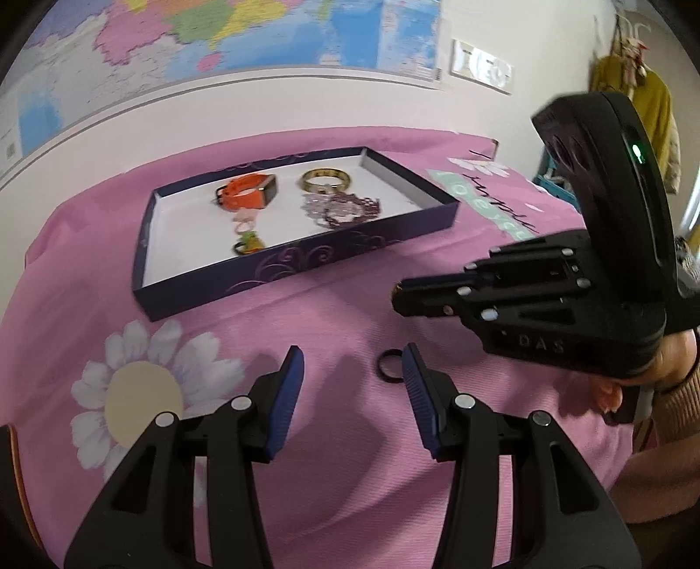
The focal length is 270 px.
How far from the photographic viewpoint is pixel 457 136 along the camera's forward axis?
517mm

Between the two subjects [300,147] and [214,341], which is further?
[300,147]

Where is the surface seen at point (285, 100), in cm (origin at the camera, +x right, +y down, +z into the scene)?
(-10.3, -28.3, 34.1)

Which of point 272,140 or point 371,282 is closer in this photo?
point 371,282

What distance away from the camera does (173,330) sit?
153 millimetres

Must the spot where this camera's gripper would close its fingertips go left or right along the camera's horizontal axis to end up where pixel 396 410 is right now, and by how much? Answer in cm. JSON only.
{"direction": "right", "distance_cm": 2.4}

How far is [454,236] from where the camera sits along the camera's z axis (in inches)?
10.30

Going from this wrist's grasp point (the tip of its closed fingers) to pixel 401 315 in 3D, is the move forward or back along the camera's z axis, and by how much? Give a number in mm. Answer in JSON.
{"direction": "forward", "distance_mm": 36}

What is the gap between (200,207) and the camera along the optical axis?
0.866 feet

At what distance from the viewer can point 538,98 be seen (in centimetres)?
55.0

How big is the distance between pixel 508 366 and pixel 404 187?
24.3cm

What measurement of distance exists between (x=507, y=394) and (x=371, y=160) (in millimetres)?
336

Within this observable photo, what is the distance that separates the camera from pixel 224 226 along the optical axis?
0.791 ft

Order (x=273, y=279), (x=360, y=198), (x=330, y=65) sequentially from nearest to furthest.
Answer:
(x=273, y=279) < (x=360, y=198) < (x=330, y=65)

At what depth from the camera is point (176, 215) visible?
0.252 metres

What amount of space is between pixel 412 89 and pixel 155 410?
58.7cm

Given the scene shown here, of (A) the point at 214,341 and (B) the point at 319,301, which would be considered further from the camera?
(B) the point at 319,301

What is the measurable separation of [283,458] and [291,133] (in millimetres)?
422

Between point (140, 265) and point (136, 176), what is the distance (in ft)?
0.779

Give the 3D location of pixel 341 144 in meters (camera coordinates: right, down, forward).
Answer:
(-0.018, -0.232, 0.412)

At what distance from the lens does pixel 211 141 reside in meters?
0.327

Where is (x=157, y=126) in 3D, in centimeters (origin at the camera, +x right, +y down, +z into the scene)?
(-28.3, -22.7, 26.4)

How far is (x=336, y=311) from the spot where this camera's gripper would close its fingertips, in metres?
0.053

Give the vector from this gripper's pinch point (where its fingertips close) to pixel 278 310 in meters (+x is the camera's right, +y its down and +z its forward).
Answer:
(-0.049, -0.016, 0.046)

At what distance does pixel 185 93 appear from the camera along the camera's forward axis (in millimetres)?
257

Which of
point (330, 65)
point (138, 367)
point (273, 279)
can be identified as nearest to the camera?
point (138, 367)

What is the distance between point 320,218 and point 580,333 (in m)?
0.238
